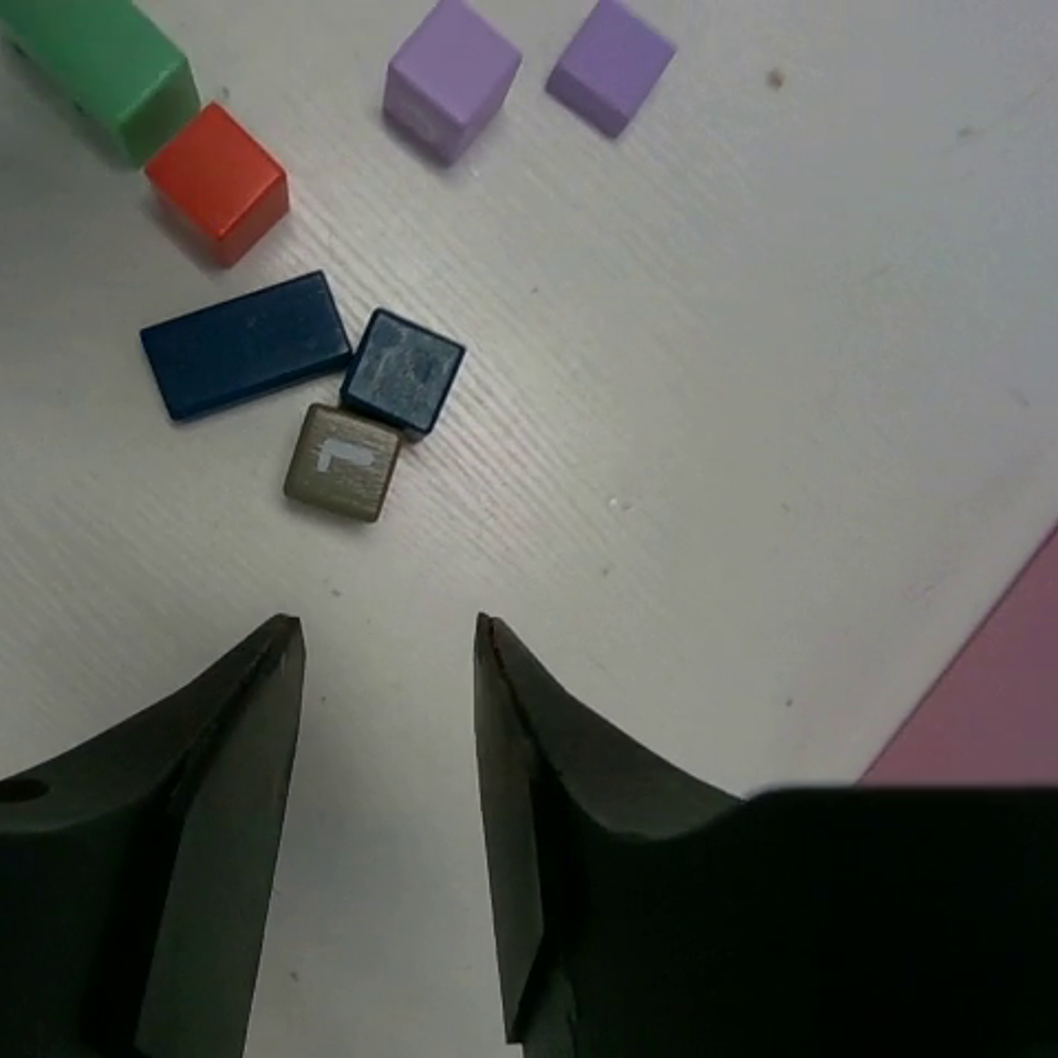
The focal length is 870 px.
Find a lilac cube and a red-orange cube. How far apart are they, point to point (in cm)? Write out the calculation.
Lilac cube: at (455, 71), depth ≈ 25.4 cm
Red-orange cube: at (214, 175), depth ≈ 24.8 cm
Offset across the image ≈ 7.7 cm
Depth offset = 25.4 − 24.8 = 0.6 cm
Total distance = √(offset across the image² + depth offset²) = √(7.7² + 0.6²) = 7.7 cm
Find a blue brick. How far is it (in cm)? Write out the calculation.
Location: (258, 342)
Edge pixels: (156, 378), (338, 317)
Span in pixels = √((338 − 156)² + (378 − 317)²) = 192 px
Physical span ≈ 5.9 cm
Distance from the camera = focal length × physical span ÷ span in pixels = 870 × 5.9 ÷ 192 = 26.7 cm
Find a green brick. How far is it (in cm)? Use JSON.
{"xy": [106, 56], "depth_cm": 24.3}
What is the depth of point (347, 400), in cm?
25.6
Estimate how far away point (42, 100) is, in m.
0.27
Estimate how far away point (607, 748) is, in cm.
9.1
